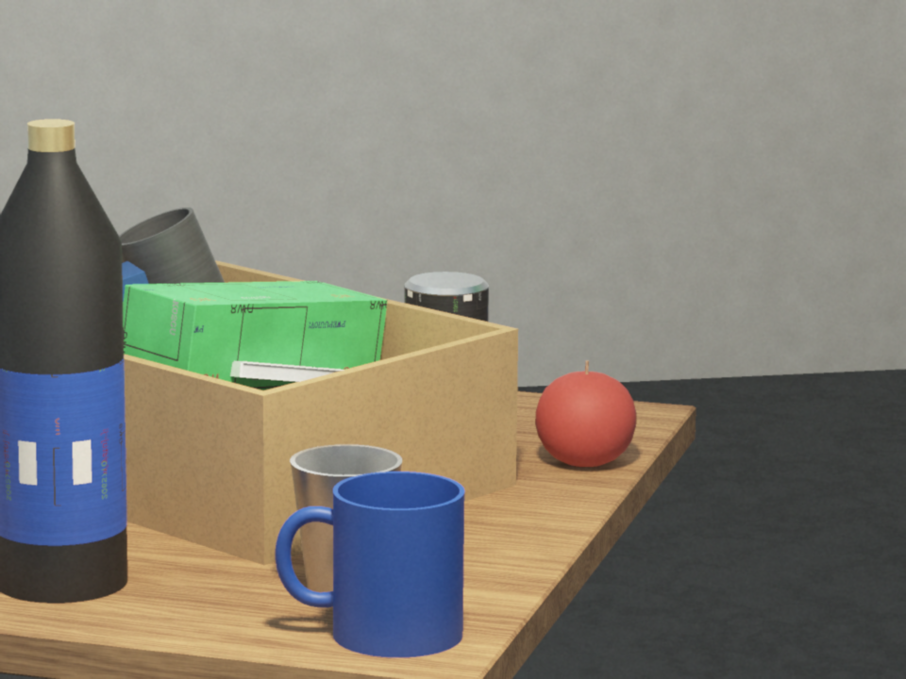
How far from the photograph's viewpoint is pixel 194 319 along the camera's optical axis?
210.9 centimetres

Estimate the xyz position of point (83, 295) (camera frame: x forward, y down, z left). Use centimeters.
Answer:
(191.3, -2.8, 23.7)

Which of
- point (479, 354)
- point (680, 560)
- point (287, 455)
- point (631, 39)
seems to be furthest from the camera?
point (631, 39)

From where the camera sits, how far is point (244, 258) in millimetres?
4770

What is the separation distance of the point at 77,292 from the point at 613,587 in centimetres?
210.7

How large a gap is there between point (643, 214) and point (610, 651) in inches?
52.39

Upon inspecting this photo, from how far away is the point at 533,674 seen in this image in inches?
142.57

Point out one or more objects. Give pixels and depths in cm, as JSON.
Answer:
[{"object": "box", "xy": [252, 326], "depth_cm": 215.2}]

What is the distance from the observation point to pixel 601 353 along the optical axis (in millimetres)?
4934

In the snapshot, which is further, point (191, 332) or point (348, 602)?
point (191, 332)

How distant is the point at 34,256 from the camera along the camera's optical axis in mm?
1901

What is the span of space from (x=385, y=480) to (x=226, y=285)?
351mm

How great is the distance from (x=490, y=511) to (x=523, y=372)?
2.76 meters

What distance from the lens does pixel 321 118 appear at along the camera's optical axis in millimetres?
4740

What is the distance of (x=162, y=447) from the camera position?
208.8 centimetres

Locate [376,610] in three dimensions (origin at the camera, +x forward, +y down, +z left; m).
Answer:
(1.859, 0.169, 0.048)

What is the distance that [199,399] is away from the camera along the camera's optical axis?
2052 millimetres

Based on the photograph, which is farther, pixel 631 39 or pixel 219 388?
pixel 631 39
